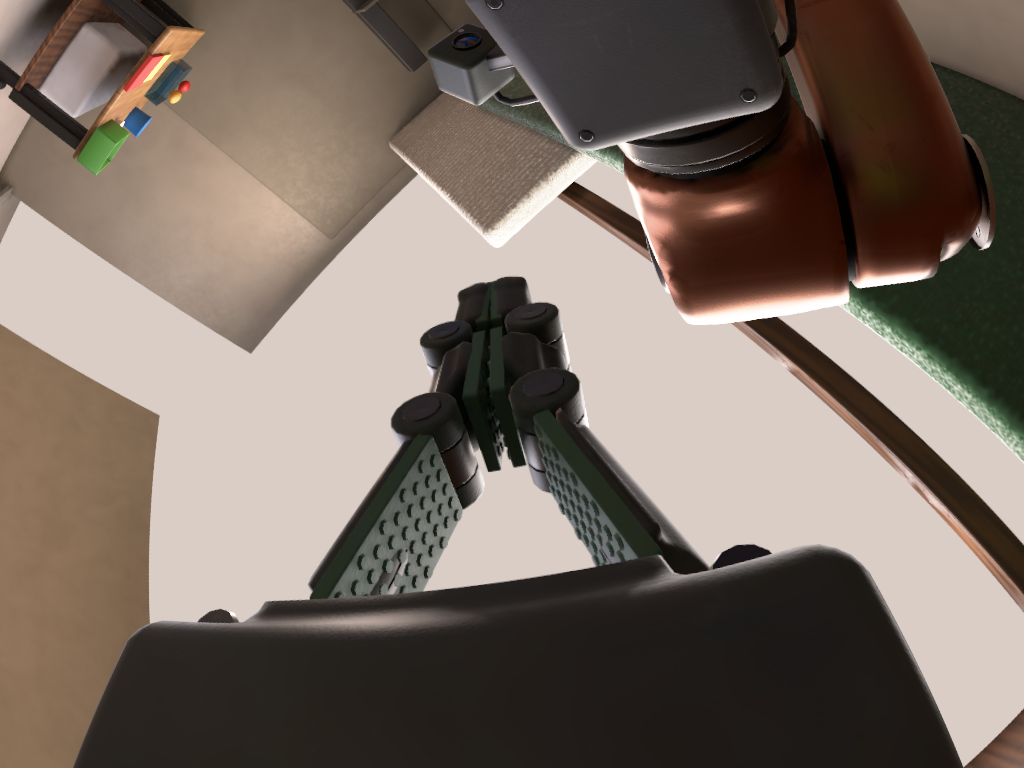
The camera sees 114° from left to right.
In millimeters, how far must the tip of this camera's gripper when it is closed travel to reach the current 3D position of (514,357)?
45

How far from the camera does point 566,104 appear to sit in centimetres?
11.1

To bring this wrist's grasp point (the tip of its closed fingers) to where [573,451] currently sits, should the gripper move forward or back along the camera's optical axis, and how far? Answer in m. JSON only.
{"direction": "back", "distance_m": 0.078}

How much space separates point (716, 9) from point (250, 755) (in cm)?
13.5

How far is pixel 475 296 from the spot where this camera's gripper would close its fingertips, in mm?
14

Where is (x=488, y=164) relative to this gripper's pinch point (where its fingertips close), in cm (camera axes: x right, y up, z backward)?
(-12.2, 116.3, -241.5)

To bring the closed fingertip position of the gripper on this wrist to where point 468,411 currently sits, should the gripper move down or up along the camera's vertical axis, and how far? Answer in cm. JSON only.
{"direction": "down", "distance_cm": 2.3}

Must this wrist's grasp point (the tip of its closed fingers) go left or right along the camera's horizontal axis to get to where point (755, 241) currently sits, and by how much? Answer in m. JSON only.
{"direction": "right", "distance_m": 0.087}

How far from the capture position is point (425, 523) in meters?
0.102

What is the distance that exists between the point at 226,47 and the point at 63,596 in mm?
4450

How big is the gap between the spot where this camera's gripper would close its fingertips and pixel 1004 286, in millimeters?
1429

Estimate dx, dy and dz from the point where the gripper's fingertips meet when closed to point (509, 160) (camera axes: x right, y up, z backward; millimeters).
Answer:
(-9, 1140, -2316)

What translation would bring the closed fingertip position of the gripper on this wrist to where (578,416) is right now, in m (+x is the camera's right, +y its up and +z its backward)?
(0.019, -0.024, 0.061)

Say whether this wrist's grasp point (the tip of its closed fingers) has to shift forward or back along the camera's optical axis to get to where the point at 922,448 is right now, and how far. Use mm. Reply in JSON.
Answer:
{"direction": "forward", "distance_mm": 938}

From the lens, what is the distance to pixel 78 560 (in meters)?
3.179

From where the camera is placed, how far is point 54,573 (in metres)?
2.870

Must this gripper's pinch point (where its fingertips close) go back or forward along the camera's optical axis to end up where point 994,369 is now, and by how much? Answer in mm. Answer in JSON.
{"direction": "forward", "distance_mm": 639}

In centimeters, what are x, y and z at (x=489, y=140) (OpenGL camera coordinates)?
(-12.9, 140.1, -272.3)

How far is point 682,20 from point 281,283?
14.771ft

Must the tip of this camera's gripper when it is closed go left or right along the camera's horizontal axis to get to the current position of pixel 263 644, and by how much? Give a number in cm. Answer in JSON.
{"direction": "left", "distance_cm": 2.3}
